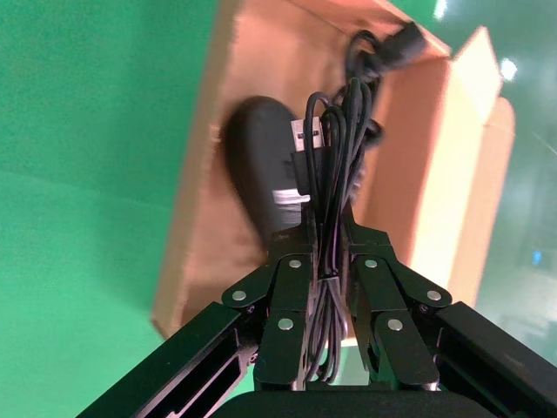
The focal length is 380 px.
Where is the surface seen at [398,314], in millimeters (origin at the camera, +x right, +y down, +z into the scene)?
(29, 25, 88)

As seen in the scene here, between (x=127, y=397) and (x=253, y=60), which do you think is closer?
(x=127, y=397)

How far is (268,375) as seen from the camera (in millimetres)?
74

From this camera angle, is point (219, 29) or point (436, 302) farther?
point (219, 29)

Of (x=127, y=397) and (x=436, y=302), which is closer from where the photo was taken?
(x=127, y=397)

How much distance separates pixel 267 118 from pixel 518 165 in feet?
1.302

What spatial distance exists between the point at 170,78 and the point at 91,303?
0.453ft

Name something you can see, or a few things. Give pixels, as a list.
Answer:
- bundled thin mouse cable [329, 157]

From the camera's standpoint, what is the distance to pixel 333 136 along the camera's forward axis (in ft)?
0.445

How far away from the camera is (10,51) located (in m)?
0.189

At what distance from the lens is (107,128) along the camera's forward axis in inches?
8.46

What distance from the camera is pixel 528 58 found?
1.484 ft

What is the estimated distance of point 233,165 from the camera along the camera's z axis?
24.4 cm

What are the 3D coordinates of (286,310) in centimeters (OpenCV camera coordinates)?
(0.2, 2.5, 9.2)

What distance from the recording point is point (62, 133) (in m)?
0.205

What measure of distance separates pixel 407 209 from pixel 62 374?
249 millimetres

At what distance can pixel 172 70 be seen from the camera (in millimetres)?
229

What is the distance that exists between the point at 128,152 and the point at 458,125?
10.92 inches
